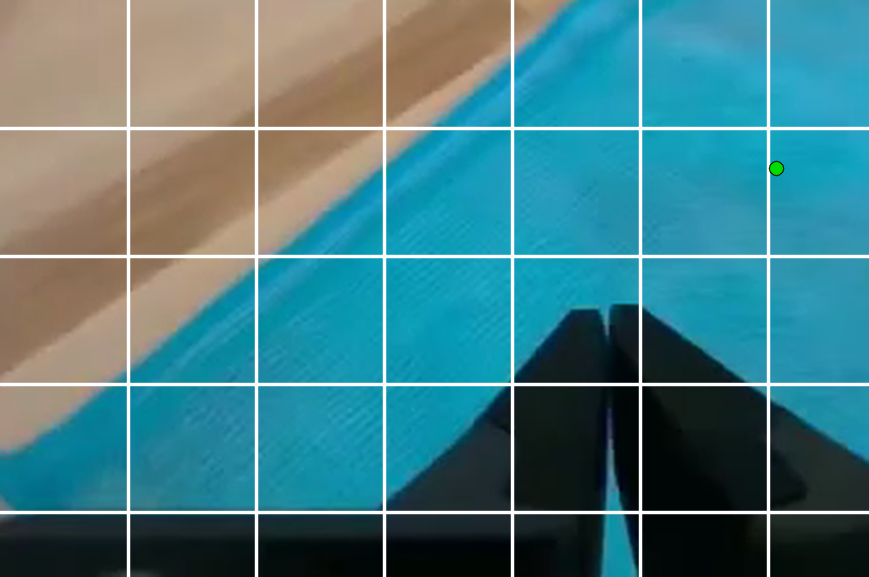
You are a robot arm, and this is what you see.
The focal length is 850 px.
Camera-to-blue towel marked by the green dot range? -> Around 24.3 cm.
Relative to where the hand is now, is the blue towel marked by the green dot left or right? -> Right.
